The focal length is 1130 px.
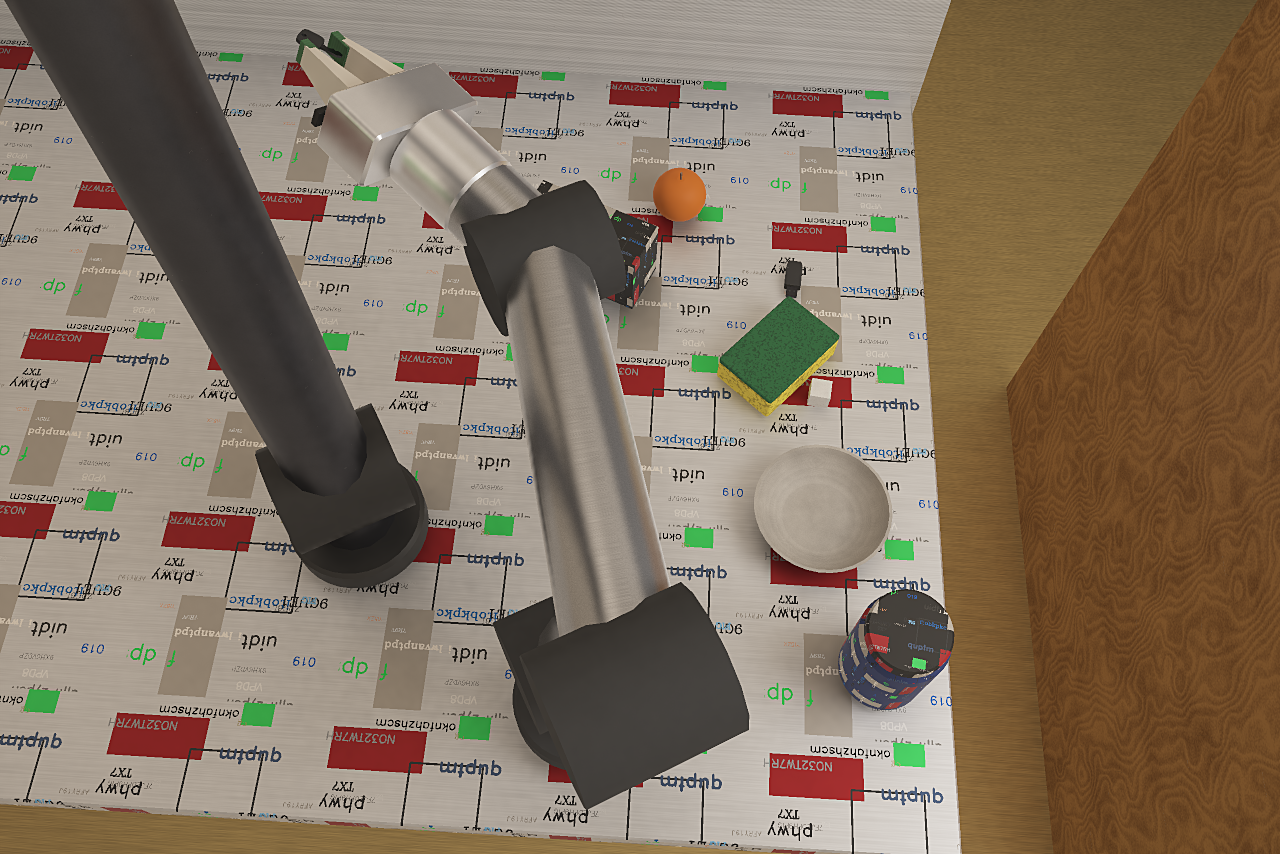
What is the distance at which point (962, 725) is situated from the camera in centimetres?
179.9

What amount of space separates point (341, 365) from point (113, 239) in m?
0.317

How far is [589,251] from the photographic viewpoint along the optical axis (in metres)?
0.861

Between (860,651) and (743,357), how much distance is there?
0.345 metres

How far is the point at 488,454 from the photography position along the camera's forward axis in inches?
45.89

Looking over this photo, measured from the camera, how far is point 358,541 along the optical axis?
1.064 m

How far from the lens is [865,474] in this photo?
1139mm

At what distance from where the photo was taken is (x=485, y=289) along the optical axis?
2.931ft

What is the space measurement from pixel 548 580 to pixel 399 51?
0.701m

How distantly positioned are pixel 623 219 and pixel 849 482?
1.197ft

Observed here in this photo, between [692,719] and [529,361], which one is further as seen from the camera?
[529,361]

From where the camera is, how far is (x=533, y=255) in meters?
0.847

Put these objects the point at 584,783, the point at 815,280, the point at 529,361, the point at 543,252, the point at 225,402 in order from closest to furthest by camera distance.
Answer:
1. the point at 584,783
2. the point at 529,361
3. the point at 543,252
4. the point at 225,402
5. the point at 815,280

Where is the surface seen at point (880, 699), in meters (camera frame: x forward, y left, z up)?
(1.020, -0.217, -0.245)

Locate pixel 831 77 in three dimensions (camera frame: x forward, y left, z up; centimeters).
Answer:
(138.3, -23.4, 42.7)

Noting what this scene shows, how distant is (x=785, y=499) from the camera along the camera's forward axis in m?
1.145

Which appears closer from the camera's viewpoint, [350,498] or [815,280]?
[350,498]
